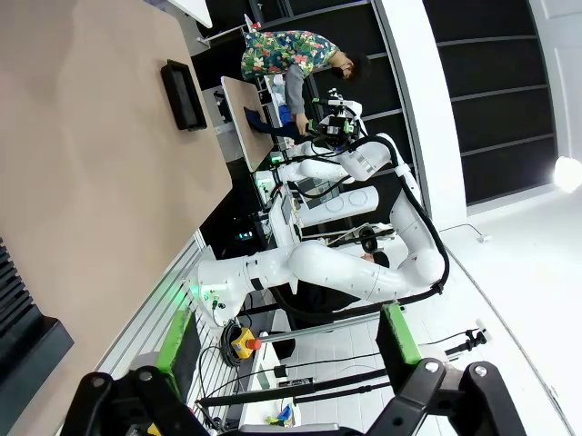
Prompt: Work out how much farther the spot at pixel <542, 79> lies from the camera than the spot at pixel <252, 128> does. Use m. Answer in a sentence.
Response: The extra depth of the spot at pixel <542, 79> over the spot at pixel <252, 128> is 1.92 m.

Prompt: Give me the depth of the spot at pixel <455, 121>. Use m. Answer in a sentence.
Response: The range from the camera to the spot at pixel <455, 121> is 4.46 m.

Prompt: Please tell me the depth of the spot at pixel <223, 78> as seen from the camera. Use m. Answer in a sentence.
Response: The estimated depth of the spot at pixel <223, 78> from the camera is 1.73 m.

Prompt: Calculate the distance from the spot at pixel <455, 121> to the spot at pixel <252, 128>. Use m. Reply in plain English.
Response: Straight-line distance, the spot at pixel <455, 121> to the spot at pixel <252, 128>: 3.75 m.

Prompt: Given the spot at pixel <6, 280> and the spot at pixel <417, 96>, return the one closer to the camera. Answer in a sentence.
Response: Of the spot at pixel <6, 280> and the spot at pixel <417, 96>, the shallower in depth is the spot at pixel <6, 280>.

Prompt: Can you tell if the spot at pixel <565, 151> is more than 9.1 m away from the camera? Reply YES or NO.
Response: NO

Prompt: Find the real distance, not the image one, between the spot at pixel <542, 79> and the spot at pixel <417, 96>. Use m. Answer in a sentence.
Response: The real-world distance between the spot at pixel <542, 79> and the spot at pixel <417, 96> is approximately 2.57 m.

